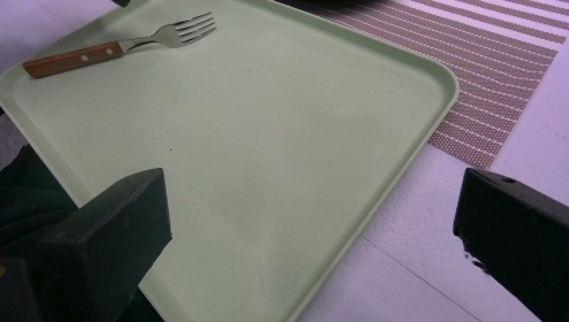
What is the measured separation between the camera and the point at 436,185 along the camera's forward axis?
19.7 centimetres

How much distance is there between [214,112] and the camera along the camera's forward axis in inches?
9.96

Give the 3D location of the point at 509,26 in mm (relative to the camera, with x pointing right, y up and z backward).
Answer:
(213, 127, -274)

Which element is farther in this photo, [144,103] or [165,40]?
[165,40]

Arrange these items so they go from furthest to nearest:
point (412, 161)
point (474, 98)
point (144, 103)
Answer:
point (144, 103) → point (474, 98) → point (412, 161)

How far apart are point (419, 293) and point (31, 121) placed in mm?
350

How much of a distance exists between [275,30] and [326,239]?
0.746 feet

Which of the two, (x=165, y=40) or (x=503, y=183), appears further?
(x=165, y=40)

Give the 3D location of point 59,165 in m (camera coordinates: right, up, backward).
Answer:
(-0.183, -0.004, -0.236)

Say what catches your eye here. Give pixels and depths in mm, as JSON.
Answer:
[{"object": "fork", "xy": [121, 46], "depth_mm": 312}, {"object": "tray", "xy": [269, 146], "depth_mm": 226}]

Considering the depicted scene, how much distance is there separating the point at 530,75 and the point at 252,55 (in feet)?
0.793

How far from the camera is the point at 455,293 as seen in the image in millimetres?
162

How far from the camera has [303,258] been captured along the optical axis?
178mm

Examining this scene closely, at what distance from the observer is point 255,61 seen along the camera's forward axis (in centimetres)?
28.3

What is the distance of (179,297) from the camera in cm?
17.2

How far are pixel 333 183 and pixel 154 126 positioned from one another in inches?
6.31

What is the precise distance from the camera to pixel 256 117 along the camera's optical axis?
9.61 inches

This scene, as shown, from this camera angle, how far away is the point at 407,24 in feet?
0.952
